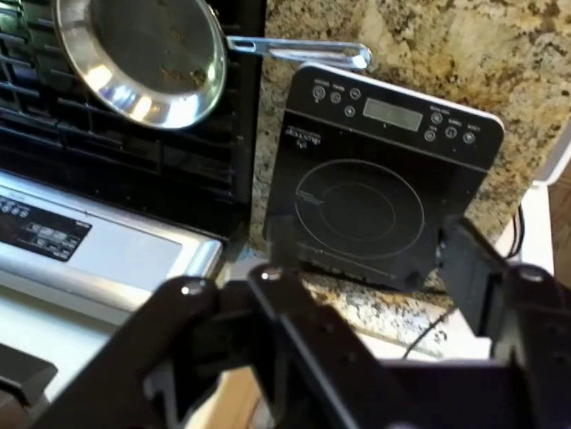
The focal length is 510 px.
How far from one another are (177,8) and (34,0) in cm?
28.0

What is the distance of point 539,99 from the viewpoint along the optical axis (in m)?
0.671

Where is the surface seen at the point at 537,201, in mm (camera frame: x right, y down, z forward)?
(612, -31, 1253)

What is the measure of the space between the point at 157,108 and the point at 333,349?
0.756 meters

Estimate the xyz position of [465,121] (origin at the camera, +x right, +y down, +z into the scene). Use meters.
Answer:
(0.236, -0.123, 0.672)

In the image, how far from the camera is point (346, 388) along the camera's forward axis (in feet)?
0.264

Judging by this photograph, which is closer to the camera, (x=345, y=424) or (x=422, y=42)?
(x=345, y=424)

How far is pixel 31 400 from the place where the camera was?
43.7 centimetres

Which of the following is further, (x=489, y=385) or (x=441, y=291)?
(x=441, y=291)

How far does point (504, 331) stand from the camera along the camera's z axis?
11.1 centimetres

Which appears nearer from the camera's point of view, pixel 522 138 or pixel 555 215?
pixel 522 138

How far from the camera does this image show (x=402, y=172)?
2.423 ft

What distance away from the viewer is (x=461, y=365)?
0.321 ft

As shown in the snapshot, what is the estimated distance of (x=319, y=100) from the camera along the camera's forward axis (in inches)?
27.78

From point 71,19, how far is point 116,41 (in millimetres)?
69

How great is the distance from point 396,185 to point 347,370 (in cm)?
68.9

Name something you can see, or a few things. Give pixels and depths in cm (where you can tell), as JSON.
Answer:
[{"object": "blurred wooden strip", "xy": [219, 416]}, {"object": "black induction cooktop", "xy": [362, 209], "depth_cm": 80.7}, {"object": "steel pan", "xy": [157, 39], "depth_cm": 74.4}, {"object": "granite counter", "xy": [428, 11], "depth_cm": 63.8}]

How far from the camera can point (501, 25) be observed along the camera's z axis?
62.4 cm
